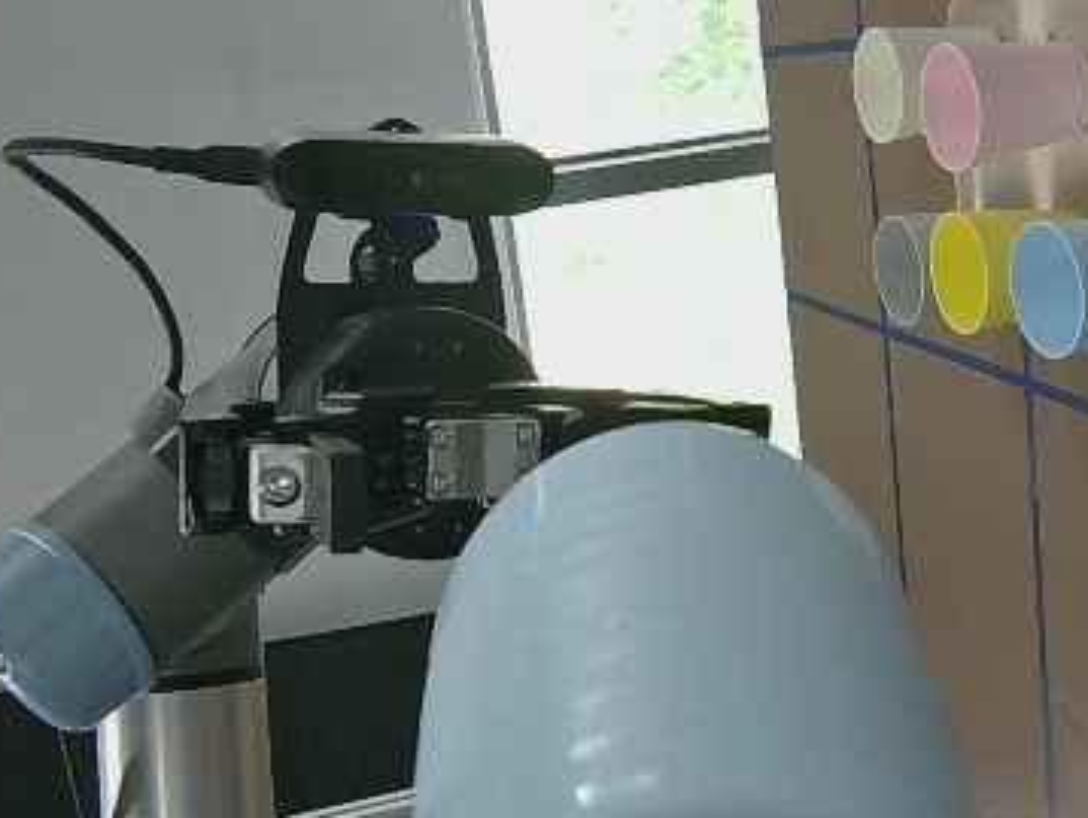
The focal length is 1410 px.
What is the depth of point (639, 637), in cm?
13.4
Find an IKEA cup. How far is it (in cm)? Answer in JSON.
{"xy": [967, 241], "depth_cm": 85.8}
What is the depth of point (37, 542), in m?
0.497
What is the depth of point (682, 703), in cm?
12.4
